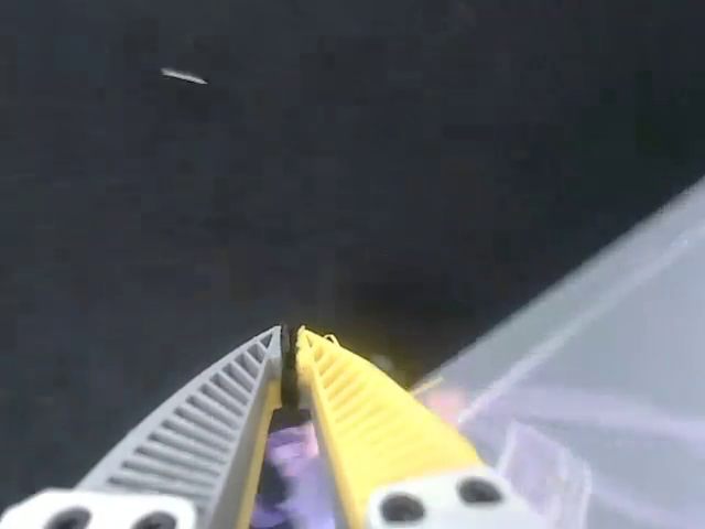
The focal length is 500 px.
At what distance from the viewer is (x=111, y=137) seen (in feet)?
0.562

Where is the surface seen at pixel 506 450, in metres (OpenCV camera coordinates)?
(0.053, 0.061, 0.161)

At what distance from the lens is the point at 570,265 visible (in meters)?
0.159

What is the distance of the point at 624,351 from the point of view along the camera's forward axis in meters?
0.160

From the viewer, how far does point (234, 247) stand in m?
0.166

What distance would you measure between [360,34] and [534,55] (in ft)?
0.186

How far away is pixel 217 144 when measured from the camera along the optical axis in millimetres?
168

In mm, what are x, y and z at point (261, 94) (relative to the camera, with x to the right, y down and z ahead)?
(-27, -55, 167)

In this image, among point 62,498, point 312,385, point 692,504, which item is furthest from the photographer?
point 692,504

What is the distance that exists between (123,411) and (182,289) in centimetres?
4.6

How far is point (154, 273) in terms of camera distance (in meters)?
0.168

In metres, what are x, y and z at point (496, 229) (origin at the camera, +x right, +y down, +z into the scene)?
(0.049, -0.009, 0.160)

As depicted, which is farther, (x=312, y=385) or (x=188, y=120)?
(x=188, y=120)

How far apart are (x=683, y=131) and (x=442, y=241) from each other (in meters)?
0.083

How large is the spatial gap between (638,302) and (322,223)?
0.103 metres

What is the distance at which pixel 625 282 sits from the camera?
0.158m

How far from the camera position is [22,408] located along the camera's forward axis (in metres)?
0.174

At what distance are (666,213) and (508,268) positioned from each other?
0.051m

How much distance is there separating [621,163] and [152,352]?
164 millimetres

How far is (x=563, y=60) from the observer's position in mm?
162

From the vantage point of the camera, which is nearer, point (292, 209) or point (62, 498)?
point (62, 498)

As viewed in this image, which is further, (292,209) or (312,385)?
(292,209)

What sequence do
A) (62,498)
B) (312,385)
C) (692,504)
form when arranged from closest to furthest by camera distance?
(62,498)
(312,385)
(692,504)
